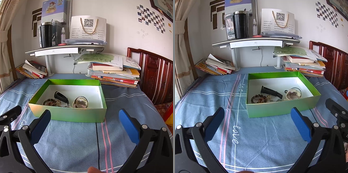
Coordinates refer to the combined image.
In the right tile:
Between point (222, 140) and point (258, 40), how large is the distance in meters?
0.417

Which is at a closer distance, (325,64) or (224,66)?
(224,66)

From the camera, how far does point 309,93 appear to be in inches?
13.12

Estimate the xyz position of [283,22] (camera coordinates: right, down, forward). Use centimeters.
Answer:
(15.1, -42.1, 40.2)

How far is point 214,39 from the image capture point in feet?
1.700

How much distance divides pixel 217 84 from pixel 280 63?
48.9 cm

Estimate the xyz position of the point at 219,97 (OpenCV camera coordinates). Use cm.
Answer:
(-20.7, 5.5, 36.2)

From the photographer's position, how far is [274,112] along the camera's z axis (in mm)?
269

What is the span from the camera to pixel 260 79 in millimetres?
423

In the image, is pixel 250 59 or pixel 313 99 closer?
pixel 313 99

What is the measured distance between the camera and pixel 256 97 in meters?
0.357

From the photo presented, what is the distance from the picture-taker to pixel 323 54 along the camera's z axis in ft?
2.153

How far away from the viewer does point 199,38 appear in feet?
1.515

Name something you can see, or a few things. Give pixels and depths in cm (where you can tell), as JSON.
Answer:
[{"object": "bead bracelet", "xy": [258, 98]}, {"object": "green box", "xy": [278, 109], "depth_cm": 26.0}, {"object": "blue bedspread", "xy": [217, 96], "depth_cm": 36.7}, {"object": "black watch strap", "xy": [271, 91], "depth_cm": 35.9}, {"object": "round watch", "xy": [293, 92], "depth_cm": 33.8}]

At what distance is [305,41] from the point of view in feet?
1.943

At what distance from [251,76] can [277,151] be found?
0.346 metres

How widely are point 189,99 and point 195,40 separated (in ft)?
1.536

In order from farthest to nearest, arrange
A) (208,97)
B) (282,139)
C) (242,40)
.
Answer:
(208,97) → (242,40) → (282,139)
